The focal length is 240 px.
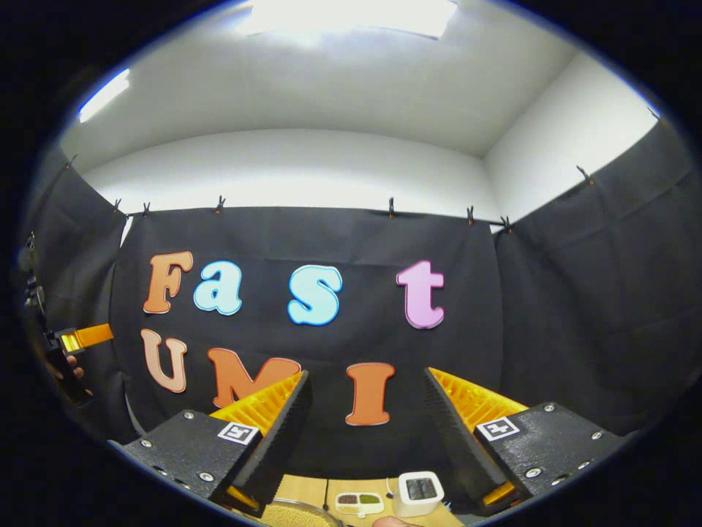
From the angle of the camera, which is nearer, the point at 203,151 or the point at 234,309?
the point at 234,309

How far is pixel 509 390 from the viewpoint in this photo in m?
0.685

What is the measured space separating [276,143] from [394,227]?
52.29 inches

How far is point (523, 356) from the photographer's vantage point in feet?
2.234

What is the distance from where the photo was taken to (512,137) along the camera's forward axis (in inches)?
45.06

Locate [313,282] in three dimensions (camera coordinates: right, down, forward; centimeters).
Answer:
(-12.8, 7.1, 78.8)

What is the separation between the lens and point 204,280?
30.44 inches

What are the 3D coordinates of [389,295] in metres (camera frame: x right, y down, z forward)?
(0.133, 0.125, 0.797)

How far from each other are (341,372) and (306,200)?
1.185 m

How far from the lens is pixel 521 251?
2.652 ft

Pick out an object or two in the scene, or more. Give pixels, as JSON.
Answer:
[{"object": "wooden table", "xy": [304, 489]}, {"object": "white toaster", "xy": [423, 492]}, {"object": "divided dish", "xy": [360, 501]}]

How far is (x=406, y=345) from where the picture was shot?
2.501ft

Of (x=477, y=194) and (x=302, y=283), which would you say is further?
(x=477, y=194)

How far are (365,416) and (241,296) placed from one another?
0.667m

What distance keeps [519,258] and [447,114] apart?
1.300m

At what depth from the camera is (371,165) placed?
5.298 ft

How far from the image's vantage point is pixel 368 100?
129.6cm

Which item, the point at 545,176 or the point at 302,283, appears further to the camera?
the point at 545,176
